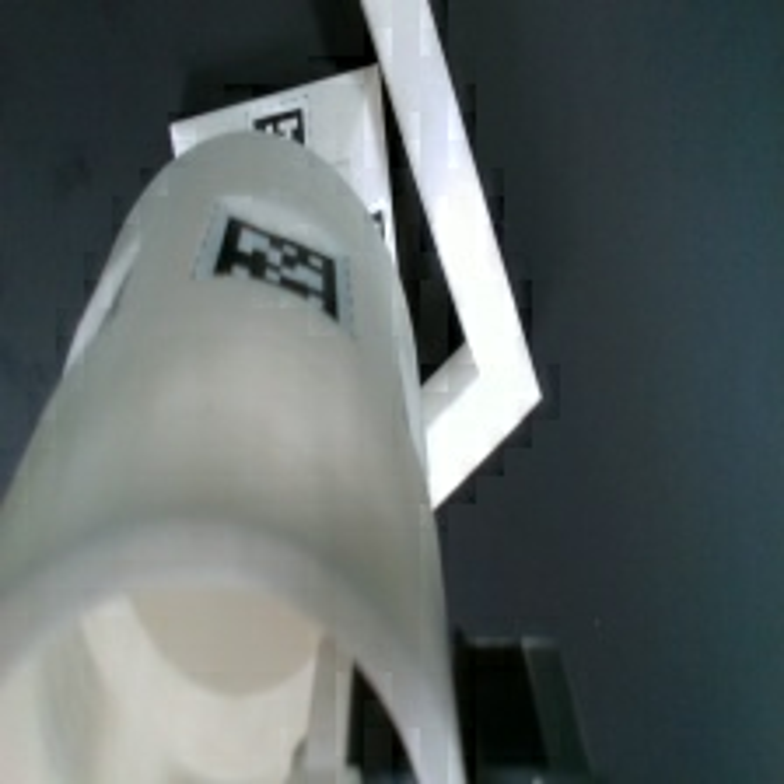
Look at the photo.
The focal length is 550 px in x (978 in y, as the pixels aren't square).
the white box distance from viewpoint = 224 mm
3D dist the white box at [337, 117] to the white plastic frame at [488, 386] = 88 mm
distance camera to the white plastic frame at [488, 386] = 232 mm
